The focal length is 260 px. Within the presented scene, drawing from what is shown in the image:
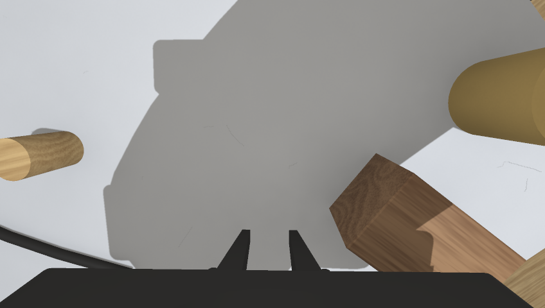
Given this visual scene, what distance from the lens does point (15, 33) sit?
13.4 centimetres

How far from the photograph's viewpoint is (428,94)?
130 millimetres

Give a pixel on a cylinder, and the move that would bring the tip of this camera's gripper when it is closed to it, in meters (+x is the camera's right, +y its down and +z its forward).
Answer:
(38, 154), offset (-0.102, -0.043, -0.022)

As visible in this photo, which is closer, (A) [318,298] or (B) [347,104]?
(A) [318,298]

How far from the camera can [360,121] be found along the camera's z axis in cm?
13.4

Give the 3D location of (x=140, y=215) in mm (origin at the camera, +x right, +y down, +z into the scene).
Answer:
(-75, 35, 149)

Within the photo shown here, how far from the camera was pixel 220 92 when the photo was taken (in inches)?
5.30

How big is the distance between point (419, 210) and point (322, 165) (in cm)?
5.2

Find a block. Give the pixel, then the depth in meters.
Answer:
(414, 226), 0.100 meters

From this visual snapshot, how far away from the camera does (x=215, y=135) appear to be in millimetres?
139

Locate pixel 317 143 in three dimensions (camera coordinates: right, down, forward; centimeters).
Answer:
(2.3, -0.6, 13.7)

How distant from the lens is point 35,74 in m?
0.14

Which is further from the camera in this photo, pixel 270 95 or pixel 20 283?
pixel 20 283

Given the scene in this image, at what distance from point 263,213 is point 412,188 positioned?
0.08 m

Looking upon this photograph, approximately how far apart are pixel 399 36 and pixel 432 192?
0.251 ft

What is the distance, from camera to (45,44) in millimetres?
134

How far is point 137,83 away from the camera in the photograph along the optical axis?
13.6 cm

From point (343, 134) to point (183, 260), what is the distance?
11.6 cm
